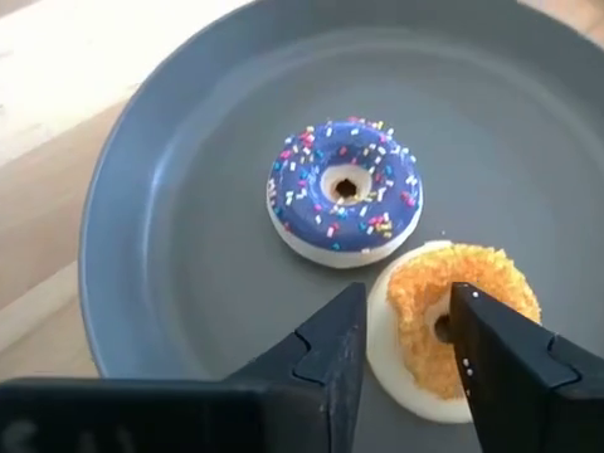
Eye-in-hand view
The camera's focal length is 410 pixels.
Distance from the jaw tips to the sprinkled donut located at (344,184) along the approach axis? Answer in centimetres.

The sprinkled donut located at (344,184) lies ahead of the gripper tips, along the gripper axis, by 3.0 centimetres.

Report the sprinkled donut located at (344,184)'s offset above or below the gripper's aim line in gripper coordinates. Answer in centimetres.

For the arm to point straight at the sprinkled donut located at (344,184), its up/down shift in the end effector's frame is 2.5 centimetres up.

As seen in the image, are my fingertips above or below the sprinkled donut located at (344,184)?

The fingertips appear below the sprinkled donut located at (344,184) in the image.

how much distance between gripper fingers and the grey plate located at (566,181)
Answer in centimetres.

The straight-line distance between the gripper tips and the grey plate located at (566,181) is 8.9 centimetres.

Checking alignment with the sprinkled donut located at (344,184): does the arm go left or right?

With respect to the fingers, the sprinkled donut located at (344,184) is located on the left.

